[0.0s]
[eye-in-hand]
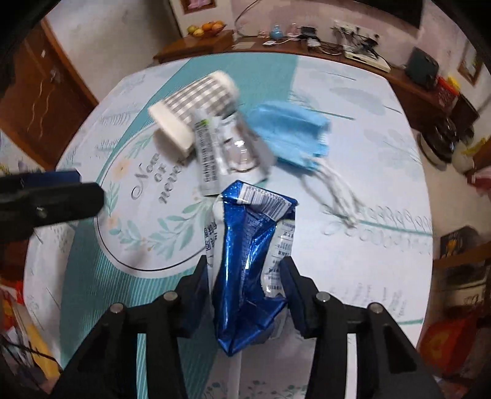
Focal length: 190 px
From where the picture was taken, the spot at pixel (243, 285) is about 85 millimeters away.
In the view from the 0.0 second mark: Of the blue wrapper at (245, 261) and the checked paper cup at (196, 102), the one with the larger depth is the checked paper cup.
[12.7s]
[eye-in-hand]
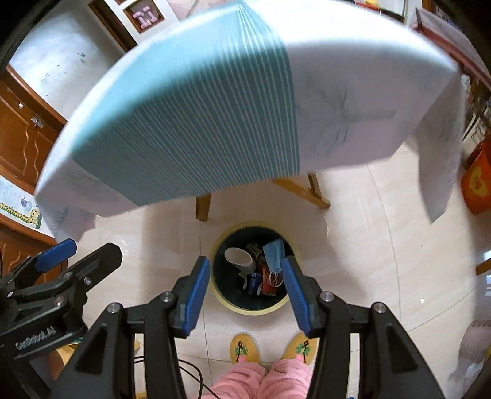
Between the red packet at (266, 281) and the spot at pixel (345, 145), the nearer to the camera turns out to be the spot at pixel (345, 145).
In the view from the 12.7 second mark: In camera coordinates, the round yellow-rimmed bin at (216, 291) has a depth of 446 millimeters.
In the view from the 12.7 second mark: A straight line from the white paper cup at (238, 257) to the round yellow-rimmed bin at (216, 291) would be 114 millimeters long.
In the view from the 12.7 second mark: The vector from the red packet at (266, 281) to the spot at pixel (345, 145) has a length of 451 millimeters.
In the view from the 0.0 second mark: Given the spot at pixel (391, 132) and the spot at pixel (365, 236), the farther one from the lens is the spot at pixel (391, 132).
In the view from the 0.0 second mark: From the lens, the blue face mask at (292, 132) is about 152 millimeters away.
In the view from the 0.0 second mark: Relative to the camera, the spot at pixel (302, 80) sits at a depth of 216 millimeters.
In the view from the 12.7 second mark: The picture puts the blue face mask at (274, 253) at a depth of 491 millimeters.
